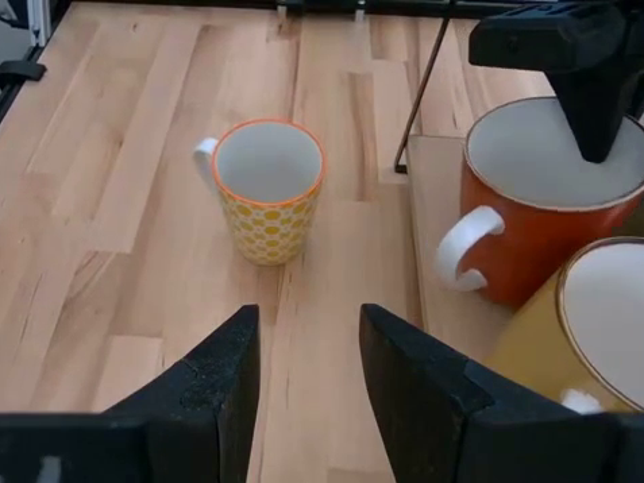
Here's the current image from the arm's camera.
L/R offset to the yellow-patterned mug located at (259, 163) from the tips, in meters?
left 0.022 m
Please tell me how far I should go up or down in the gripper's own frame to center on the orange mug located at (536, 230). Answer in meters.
down 0.020 m
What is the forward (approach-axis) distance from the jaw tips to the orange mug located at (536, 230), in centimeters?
approx. 13.3 cm
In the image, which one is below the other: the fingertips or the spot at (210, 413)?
the spot at (210, 413)
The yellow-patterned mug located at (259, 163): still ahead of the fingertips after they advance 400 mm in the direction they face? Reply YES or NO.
NO
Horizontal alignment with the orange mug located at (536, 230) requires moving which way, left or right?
right
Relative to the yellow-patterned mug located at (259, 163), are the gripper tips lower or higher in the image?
lower
